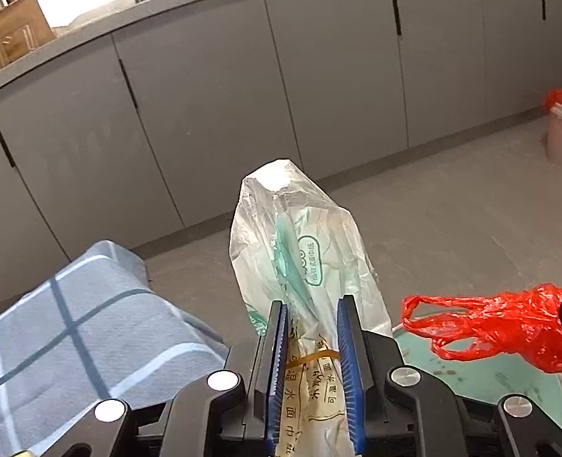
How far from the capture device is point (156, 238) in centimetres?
117.6

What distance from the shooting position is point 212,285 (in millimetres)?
1068

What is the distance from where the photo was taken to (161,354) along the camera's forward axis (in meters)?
0.271

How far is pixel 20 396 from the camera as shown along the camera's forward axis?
0.831 ft

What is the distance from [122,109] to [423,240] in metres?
0.926

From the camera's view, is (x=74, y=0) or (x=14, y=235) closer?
(x=14, y=235)

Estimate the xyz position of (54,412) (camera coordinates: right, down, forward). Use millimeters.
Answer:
(-191, 153, 238)

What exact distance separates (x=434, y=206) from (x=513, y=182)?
326mm

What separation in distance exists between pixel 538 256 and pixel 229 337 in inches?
33.57

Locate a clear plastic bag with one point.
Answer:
(307, 256)

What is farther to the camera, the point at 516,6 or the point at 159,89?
the point at 516,6

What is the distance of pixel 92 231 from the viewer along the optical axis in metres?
1.087

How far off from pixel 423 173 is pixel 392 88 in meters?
0.329

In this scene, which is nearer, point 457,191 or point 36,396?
point 36,396

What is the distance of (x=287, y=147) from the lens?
1.141 metres

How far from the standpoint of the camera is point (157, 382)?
0.250 metres

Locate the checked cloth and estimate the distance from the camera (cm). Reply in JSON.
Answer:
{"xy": [72, 334], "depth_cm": 30.8}

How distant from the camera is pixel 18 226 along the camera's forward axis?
989mm

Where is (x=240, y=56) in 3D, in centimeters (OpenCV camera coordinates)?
(-11.8, -47.4, 94.5)
